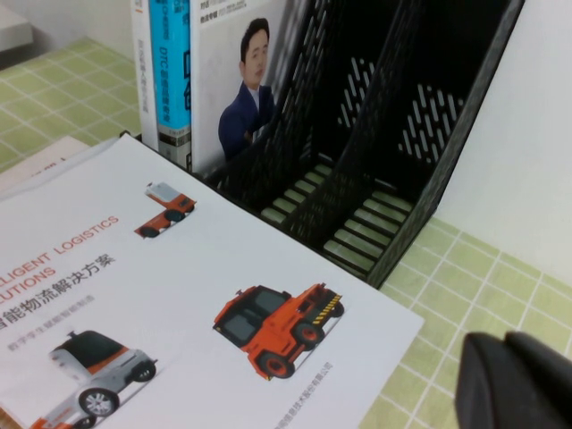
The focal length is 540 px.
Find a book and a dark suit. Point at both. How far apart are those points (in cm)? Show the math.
Book: pixel (159, 308), depth ≈ 35.0 cm
Dark suit: pixel (241, 118), depth ≈ 51.3 cm
Gap across the image ≈ 16.0 cm
Depth gap = 51.3 − 35.0 = 16.3 cm
Total distance = √(gap across the image² + depth gap²) = √(16.0² + 16.3²) = 22.8 cm
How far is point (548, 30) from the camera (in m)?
0.482
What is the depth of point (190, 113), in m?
0.457
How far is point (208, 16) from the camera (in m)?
0.410
